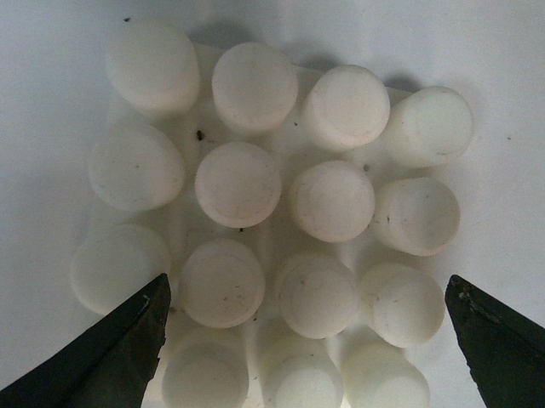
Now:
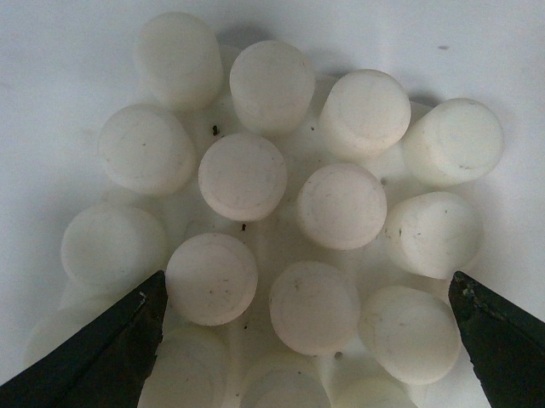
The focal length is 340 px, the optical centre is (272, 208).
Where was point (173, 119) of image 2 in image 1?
moved
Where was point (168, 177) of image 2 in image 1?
moved
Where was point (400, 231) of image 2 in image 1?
moved
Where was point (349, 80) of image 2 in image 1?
moved
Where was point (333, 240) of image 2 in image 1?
moved
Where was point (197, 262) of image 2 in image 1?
moved
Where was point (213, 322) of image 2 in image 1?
moved
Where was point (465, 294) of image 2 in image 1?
on the gripper
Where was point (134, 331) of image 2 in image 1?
on the gripper
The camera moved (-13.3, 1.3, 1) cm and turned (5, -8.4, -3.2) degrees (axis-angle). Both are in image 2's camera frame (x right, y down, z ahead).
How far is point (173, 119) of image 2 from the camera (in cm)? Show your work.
Match in image 1: it moved, so can't triangulate
Estimated depth ~ 9.9 cm
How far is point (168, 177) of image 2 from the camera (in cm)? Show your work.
Match in image 1: it moved, so can't triangulate
Estimated depth ~ 9.7 cm
